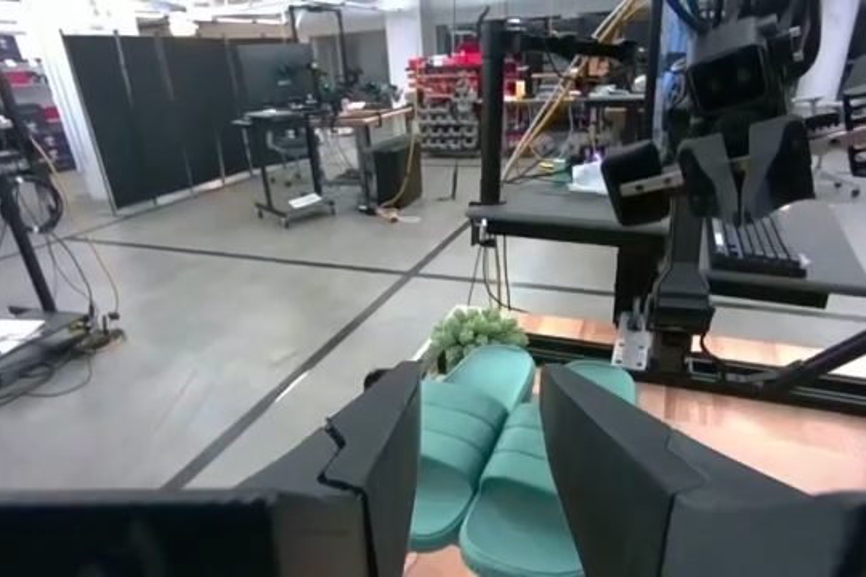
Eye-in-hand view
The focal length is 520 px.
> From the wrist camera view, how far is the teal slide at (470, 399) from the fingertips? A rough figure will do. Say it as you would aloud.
Thirty-one centimetres.
